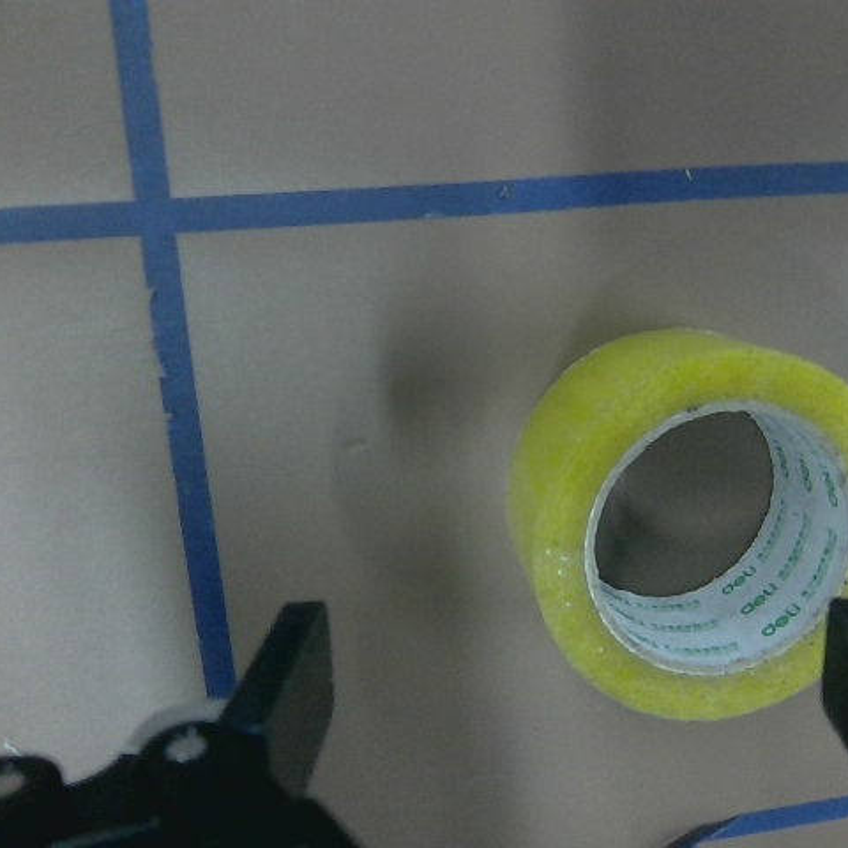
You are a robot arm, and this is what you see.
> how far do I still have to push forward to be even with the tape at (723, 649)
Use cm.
8.7 cm
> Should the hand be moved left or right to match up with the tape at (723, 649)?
right
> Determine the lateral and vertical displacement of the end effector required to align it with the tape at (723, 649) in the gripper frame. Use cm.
5.0 cm right; 5.0 cm down
